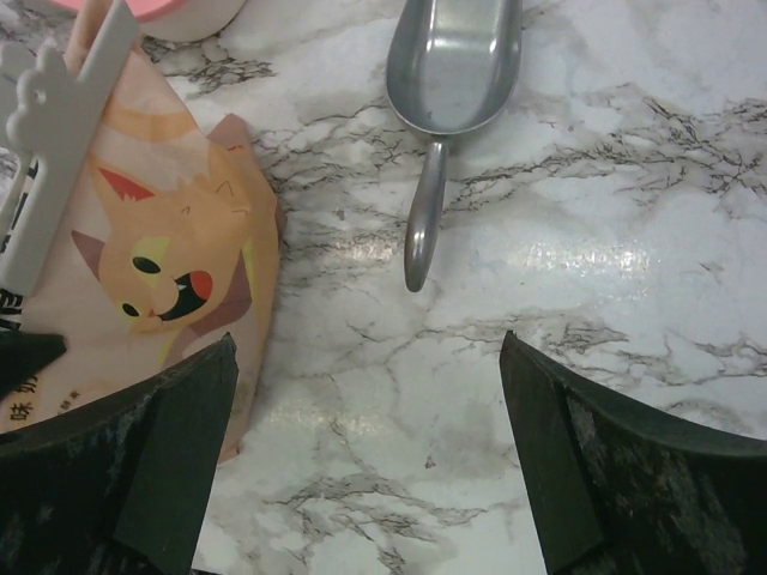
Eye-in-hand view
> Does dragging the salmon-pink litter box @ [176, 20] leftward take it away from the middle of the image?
Yes.
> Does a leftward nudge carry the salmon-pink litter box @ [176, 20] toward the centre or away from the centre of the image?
Away from the centre.
